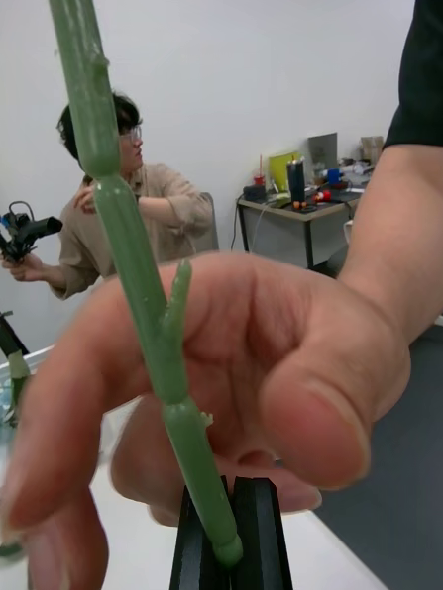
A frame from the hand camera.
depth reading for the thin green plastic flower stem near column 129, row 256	7.1 centimeters
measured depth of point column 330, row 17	236.2 centimeters
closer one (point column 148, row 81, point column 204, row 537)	point column 204, row 537
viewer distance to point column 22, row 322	217.9 centimeters
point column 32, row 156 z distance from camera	186.2 centimeters
